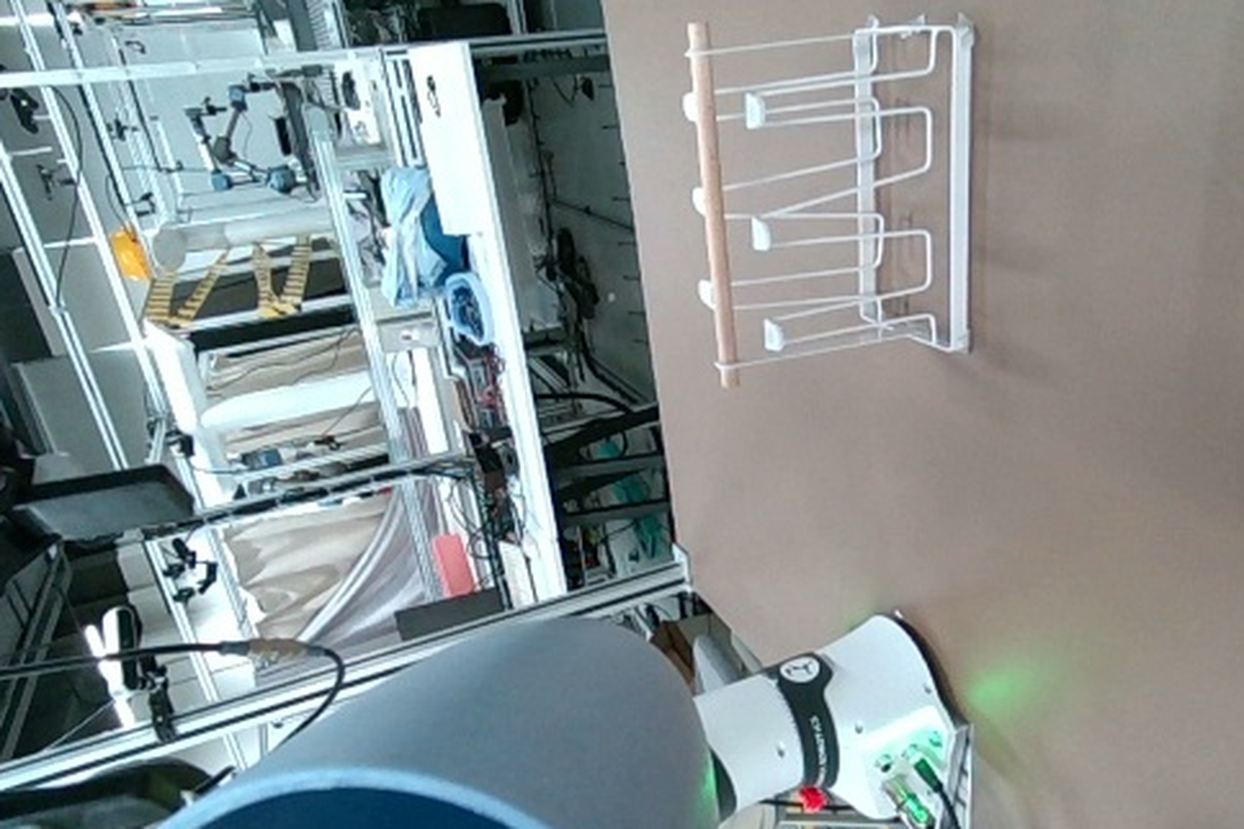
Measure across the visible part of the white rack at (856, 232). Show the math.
Actual size ~ 27.8 cm
Opposite edges: (827, 36), (836, 350)
Apparent size = sqrt((836 - 827)**2 + (350 - 36)**2) = 314 px
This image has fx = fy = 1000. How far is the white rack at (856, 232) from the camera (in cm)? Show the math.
Distance from the camera = focal length * actual size / apparent size = 1000 * 27.8 / 314 = 88.5 cm
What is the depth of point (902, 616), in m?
1.032
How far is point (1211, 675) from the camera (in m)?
0.656
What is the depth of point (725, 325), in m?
0.798
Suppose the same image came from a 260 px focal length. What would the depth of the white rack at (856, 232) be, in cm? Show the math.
Distance from the camera = focal length * actual size / apparent size = 260 * 27.8 / 314 = 23.0 cm
